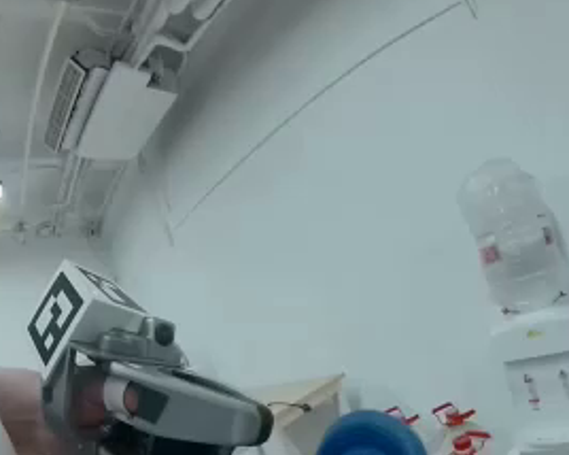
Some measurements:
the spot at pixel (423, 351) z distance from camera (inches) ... 50.5
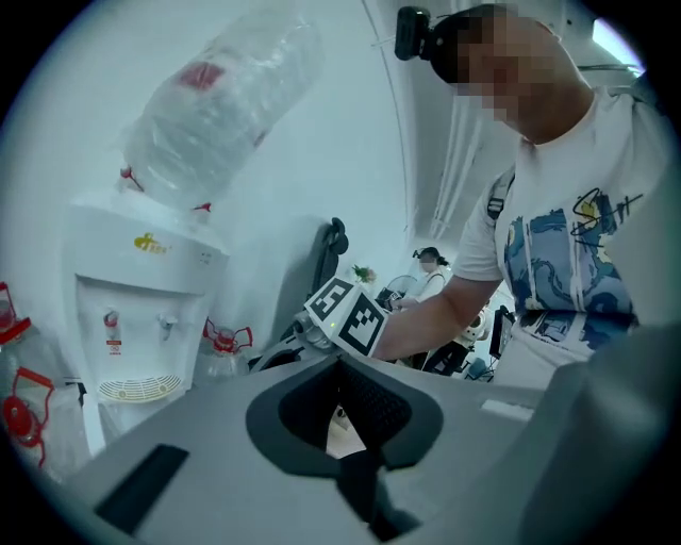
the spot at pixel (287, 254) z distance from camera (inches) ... 32.6
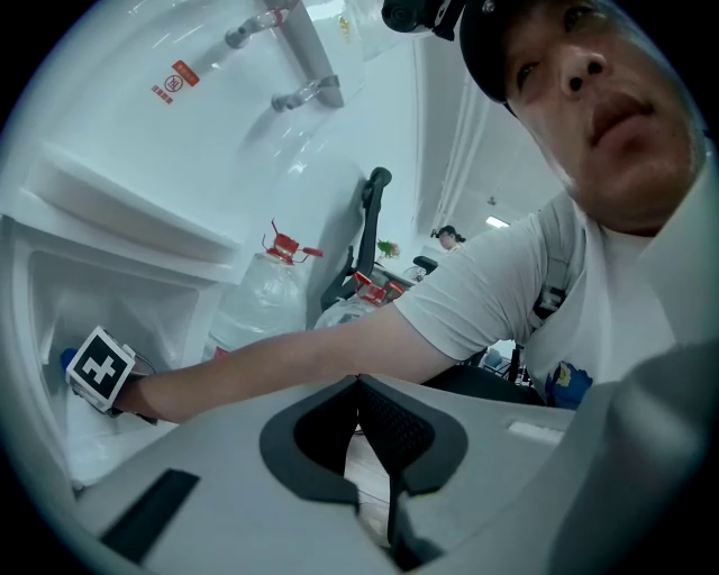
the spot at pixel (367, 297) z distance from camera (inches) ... 20.5
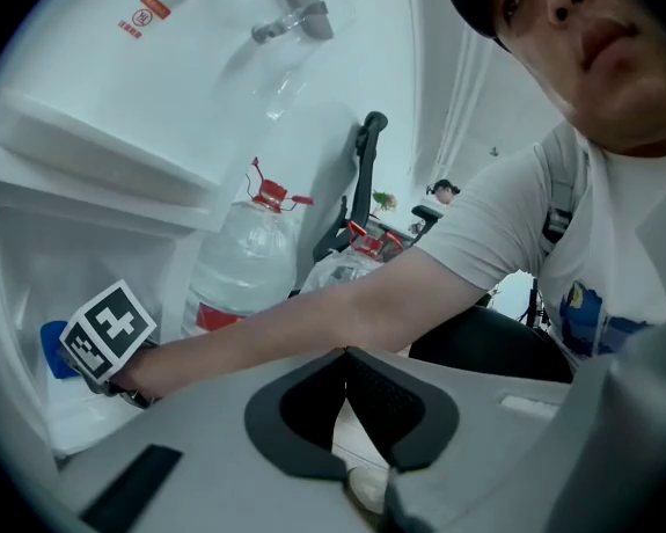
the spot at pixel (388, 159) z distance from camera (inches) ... 56.9
